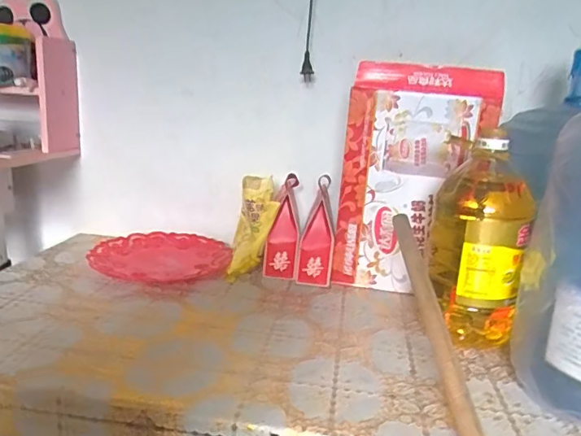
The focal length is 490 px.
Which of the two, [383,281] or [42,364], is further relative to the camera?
[383,281]

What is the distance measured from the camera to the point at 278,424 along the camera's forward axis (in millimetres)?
590

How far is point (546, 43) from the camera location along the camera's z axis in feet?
3.304

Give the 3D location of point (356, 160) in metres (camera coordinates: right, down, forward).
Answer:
(0.131, -0.113, 0.959)

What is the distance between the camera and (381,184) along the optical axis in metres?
0.967

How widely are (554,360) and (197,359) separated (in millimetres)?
500

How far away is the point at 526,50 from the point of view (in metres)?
1.021

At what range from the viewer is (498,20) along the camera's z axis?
1010mm

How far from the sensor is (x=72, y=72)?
1.072 metres

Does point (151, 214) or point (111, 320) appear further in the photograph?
point (151, 214)

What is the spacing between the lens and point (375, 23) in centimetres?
106.0

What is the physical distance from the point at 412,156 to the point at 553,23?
16.26 inches

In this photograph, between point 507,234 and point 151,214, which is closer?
point 507,234

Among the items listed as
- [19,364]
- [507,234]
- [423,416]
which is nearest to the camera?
[423,416]

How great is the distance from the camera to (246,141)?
48.20 inches

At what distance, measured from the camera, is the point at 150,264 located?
103.8 cm

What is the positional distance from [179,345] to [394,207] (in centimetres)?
49.2

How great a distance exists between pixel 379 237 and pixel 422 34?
1.509 feet

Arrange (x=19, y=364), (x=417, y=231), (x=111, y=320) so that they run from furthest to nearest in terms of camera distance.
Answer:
(x=417, y=231), (x=111, y=320), (x=19, y=364)

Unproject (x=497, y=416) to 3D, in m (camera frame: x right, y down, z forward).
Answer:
(0.272, 0.261, 0.638)

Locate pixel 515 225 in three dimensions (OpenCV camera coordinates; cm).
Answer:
(35.2, 1.2, 75.9)

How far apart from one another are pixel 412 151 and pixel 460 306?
311 mm

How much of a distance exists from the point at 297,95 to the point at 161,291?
1.814ft
